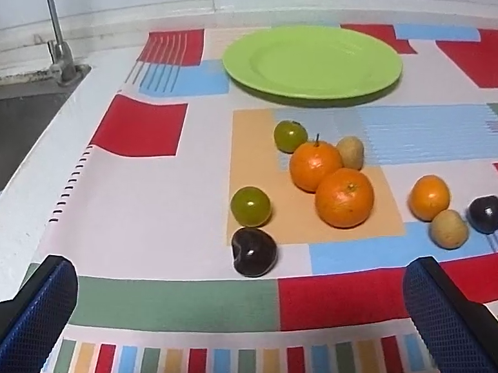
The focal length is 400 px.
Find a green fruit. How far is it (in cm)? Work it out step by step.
Position in the image: (249, 205)
Edges: (230, 206), (271, 206)
Size in the image = 271 - 230 = 41 px
Actual size ≈ 2.7 cm
Distance from the camera = focal length × actual size / size in the image = 400 × 2.7 / 41 = 26.3 cm
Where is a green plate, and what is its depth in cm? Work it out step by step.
Position in the image: (293, 62)
Edges: (223, 62), (401, 62)
Size in the image = 401 - 223 = 178 px
Actual size ≈ 21.6 cm
Distance from the camera = focal length × actual size / size in the image = 400 × 21.6 / 178 = 48.5 cm
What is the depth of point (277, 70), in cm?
46.9
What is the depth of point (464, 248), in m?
0.238
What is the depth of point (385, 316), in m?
0.206
